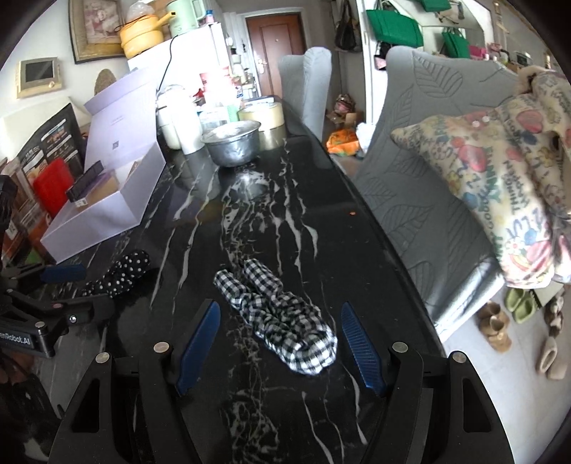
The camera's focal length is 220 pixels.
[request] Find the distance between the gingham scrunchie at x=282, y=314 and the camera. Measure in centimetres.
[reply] Its depth is about 12.3 cm.
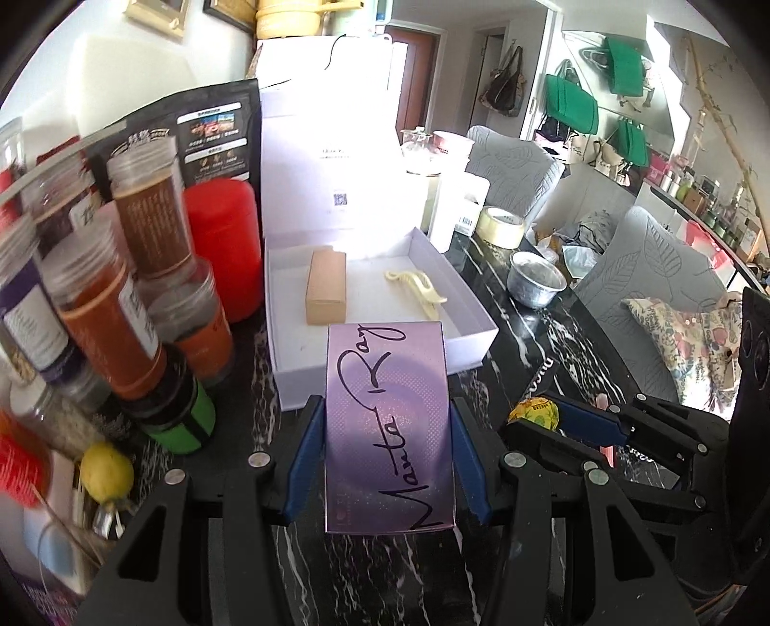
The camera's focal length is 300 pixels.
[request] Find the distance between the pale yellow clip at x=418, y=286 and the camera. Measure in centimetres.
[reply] Its depth is about 35.6 cm.
